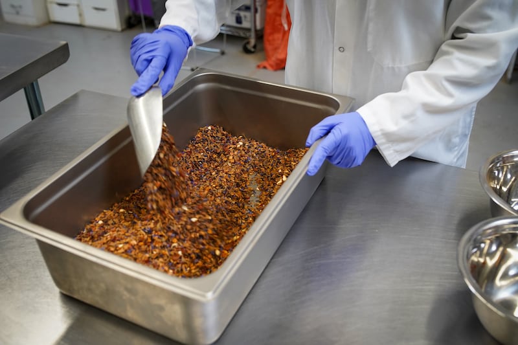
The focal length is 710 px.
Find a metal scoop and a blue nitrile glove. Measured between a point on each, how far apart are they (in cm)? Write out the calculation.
Metal scoop: pixel (146, 125), depth ≈ 128.2 cm
Blue nitrile glove: pixel (158, 57), depth ≈ 140.3 cm
Difference in the image plane ≈ 14.2 cm
Depth difference = 140.3 - 128.2 = 12.1 cm
Distance = √(difference in the image plane² + depth difference²) = √(14.2² + 12.1²) = 18.7 cm
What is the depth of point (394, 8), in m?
1.41
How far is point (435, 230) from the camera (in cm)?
133.3
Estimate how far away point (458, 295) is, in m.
1.22
